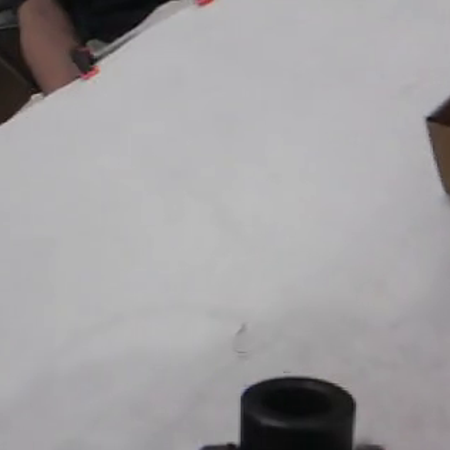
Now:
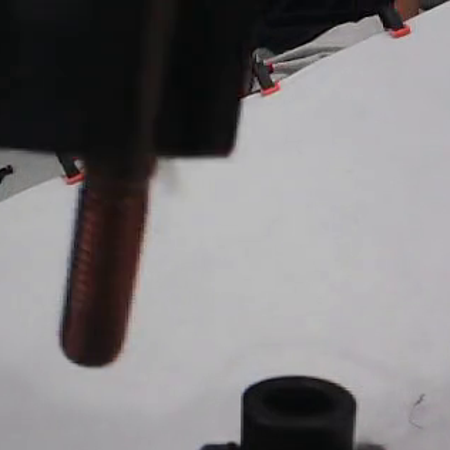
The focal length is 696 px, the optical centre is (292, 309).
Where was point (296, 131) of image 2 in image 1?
[118, 109]
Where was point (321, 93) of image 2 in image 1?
[138, 69]
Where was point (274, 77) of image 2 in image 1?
[95, 60]
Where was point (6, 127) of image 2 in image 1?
moved
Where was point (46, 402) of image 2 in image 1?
out of view
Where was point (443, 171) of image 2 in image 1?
[252, 124]
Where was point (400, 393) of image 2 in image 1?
[226, 329]
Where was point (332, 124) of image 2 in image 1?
[150, 97]
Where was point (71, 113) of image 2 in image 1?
moved
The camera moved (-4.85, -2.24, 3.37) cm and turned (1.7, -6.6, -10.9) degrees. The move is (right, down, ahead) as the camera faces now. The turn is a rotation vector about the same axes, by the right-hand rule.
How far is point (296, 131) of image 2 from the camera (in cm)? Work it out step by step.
Same point in image 1: (118, 109)
Lens distortion: small
Without the rotation = (118, 109) rotated by (-1.7, 6.6, 10.9) degrees = (239, 114)
Shift in x = 239 - 296 = -57 px
Pixels from centre = 239 - 292 = -53 px
Depth = (focal length × move right - pixels from centre × move ahead) / shift = (696 × (-4.85) - (-53) × 3.37) / (-57) = (-3375.6 - (-178.61)) / (-57) = -3196.99 / (-57) = 56.1 cm
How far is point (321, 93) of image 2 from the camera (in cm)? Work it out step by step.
Same point in image 1: (138, 69)
Lens distortion: small
Without the rotation = (138, 69) rotated by (-1.7, 6.6, 10.9) degrees = (266, 79)
Shift in x = 266 - 321 = -55 px
Pixels from centre = 266 - 292 = -26 px
Depth = (focal length × move right - pixels from centre × move ahead) / shift = (696 × (-4.85) - (-26) × 3.37) / (-55) = (-3375.6 - (-87.62)) / (-55) = -3287.98 / (-55) = 59.8 cm
